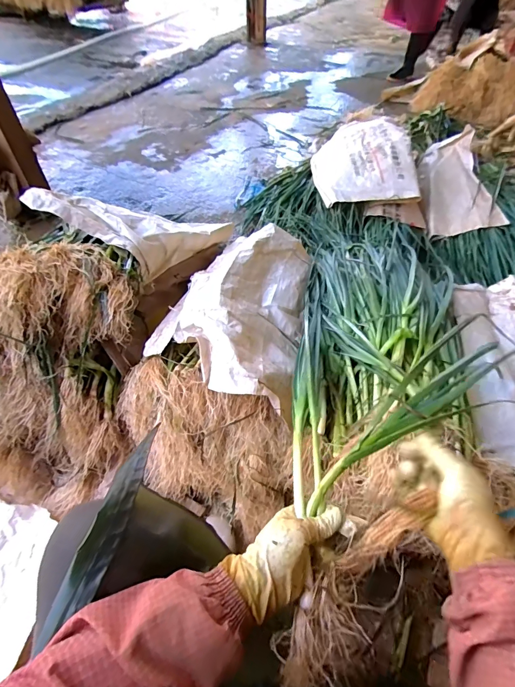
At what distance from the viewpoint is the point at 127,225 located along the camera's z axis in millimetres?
824

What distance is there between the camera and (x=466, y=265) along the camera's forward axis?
1115 millimetres

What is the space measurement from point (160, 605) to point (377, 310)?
573mm

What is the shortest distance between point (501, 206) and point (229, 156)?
140.9 cm

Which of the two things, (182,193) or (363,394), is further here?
(182,193)

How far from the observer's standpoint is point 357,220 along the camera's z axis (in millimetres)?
1164

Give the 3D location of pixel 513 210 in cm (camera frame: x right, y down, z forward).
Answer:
(82.8, -43.1, 114.4)

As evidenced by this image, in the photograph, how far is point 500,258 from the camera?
1095 millimetres

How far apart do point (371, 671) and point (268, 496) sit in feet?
1.14

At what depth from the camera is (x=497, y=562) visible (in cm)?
29.9

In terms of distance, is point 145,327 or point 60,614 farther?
point 145,327

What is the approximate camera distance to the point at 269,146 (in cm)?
207.7

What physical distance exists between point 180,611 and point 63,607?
107mm

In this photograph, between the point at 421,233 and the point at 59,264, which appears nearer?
the point at 59,264

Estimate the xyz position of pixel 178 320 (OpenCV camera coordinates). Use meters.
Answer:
(-0.152, -0.044, 0.681)

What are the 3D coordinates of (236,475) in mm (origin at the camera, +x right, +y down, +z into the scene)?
(-39, 240, 641)

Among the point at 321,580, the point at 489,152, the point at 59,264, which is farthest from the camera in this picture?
the point at 489,152

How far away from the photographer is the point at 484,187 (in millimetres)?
1217

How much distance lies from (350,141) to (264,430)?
3.756 ft

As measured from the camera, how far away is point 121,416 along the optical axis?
2.349ft

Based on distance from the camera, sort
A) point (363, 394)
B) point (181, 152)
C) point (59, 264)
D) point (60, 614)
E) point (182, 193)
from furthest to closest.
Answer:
point (181, 152) > point (182, 193) > point (59, 264) > point (363, 394) > point (60, 614)

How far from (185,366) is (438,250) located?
0.96 metres

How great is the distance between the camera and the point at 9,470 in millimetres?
716
